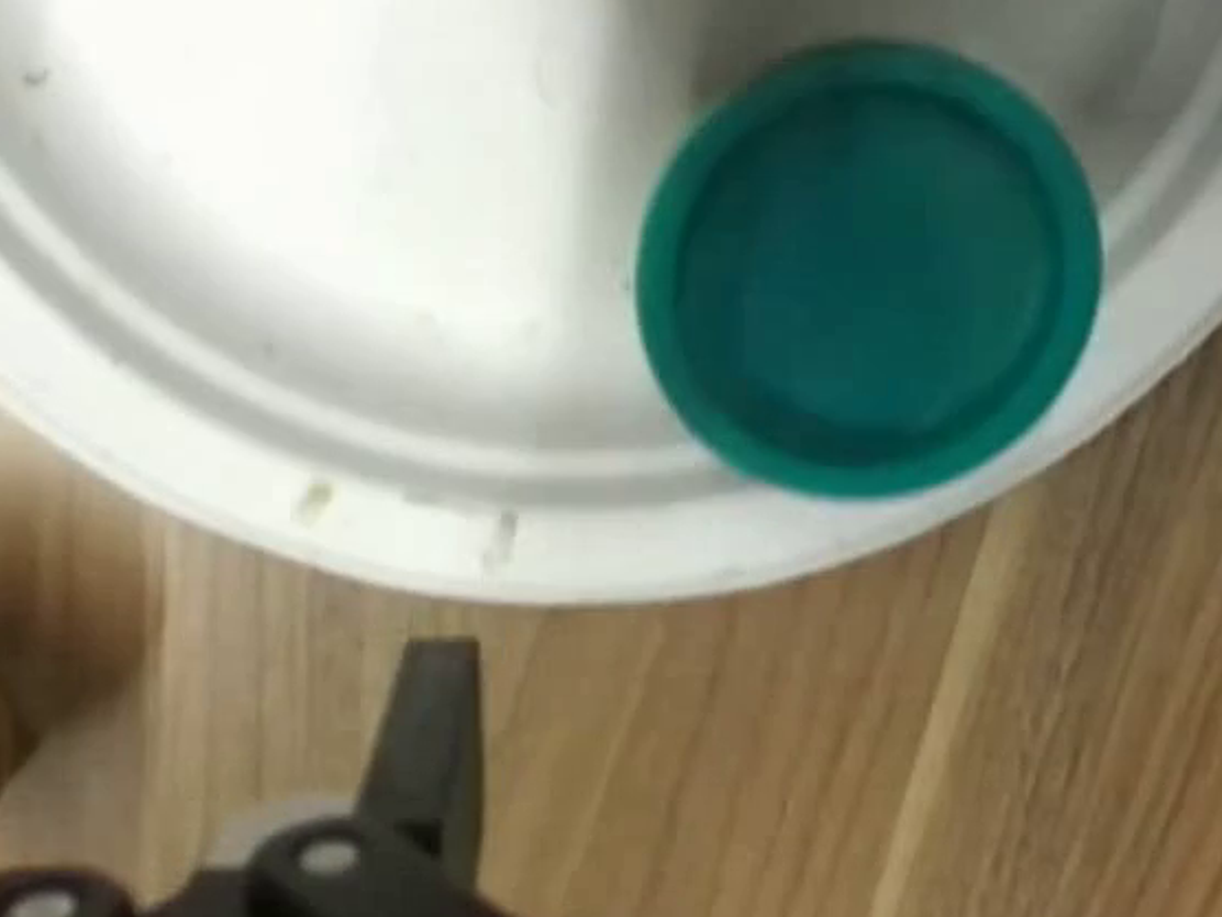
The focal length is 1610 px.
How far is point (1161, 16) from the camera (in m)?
0.21
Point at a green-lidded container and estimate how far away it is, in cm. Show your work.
Pixel: (869, 271)
Edges: (636, 270), (1102, 270)
Size in pixels = 1102 - 636 = 466 px
True size: about 5.0 cm
Depth = focal length * true size / size in pixels = 1610 * 5.0 / 466 = 17.3 cm
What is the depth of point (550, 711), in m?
0.26
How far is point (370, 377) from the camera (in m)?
0.23
